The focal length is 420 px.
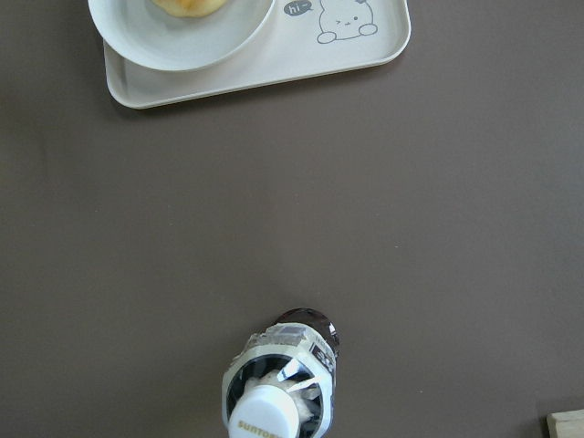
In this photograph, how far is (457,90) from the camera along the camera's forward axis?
15.82 inches

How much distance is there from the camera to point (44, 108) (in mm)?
451

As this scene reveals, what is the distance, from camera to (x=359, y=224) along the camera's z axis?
1.310 ft

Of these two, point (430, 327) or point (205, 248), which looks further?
point (205, 248)

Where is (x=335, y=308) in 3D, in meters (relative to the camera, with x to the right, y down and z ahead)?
(0.039, 0.085, 0.393)

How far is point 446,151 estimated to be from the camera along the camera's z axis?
1.302ft

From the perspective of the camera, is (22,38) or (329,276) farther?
(22,38)

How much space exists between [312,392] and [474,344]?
223 mm

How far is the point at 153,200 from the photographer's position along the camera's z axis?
16.73 inches

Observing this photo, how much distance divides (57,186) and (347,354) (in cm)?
33.8

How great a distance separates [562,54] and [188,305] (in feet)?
1.40

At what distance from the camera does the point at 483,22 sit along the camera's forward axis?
406 mm

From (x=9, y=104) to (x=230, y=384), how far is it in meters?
0.42

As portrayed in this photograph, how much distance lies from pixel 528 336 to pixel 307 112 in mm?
288

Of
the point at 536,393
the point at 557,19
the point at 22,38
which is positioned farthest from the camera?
the point at 22,38

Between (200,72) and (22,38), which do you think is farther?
(22,38)

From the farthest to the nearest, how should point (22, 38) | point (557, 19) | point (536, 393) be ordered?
1. point (22, 38)
2. point (557, 19)
3. point (536, 393)

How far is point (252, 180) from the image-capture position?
415mm

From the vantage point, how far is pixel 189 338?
1.333ft

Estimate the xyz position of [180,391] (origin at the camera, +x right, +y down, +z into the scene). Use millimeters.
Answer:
(-108, 166, 402)

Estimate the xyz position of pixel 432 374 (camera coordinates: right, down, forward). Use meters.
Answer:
(0.125, 0.141, 0.378)

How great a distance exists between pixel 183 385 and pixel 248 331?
8.1 cm

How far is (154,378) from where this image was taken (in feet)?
1.33
